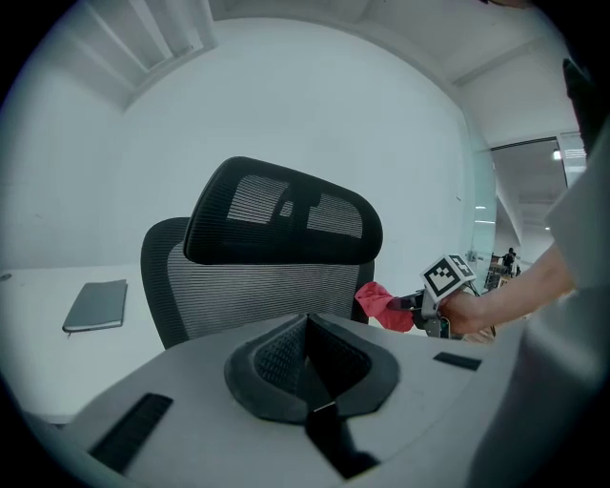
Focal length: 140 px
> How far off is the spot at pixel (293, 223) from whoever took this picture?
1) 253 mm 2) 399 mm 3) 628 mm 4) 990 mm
1)
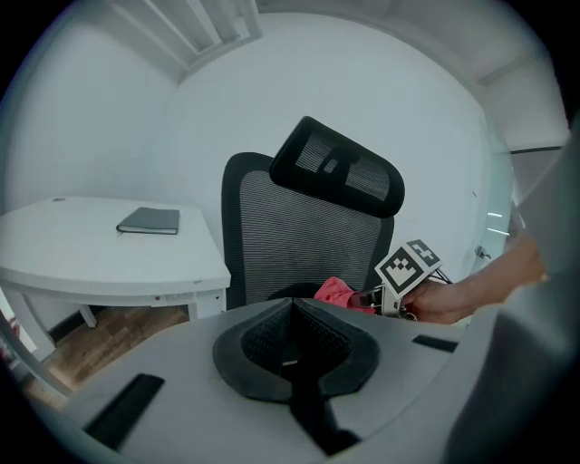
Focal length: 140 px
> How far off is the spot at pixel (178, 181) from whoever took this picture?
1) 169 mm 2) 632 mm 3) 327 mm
2)
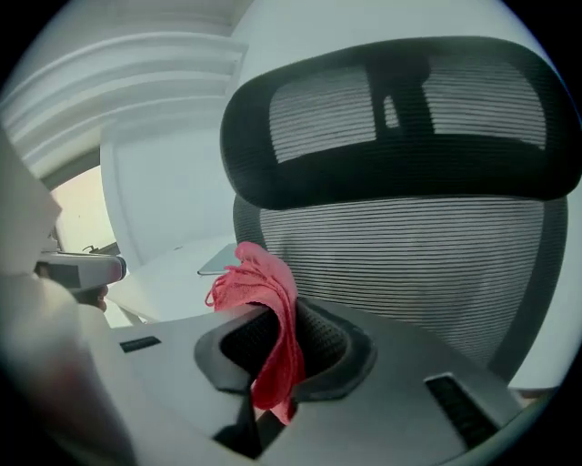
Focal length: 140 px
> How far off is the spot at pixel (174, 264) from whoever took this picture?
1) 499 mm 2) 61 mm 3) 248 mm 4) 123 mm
1)
